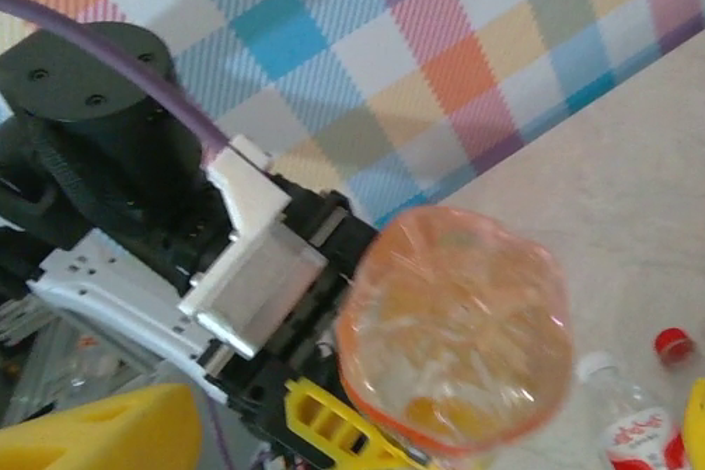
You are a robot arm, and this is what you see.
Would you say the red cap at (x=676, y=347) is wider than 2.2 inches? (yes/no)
No.
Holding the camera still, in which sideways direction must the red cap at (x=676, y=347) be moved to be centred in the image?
Left.
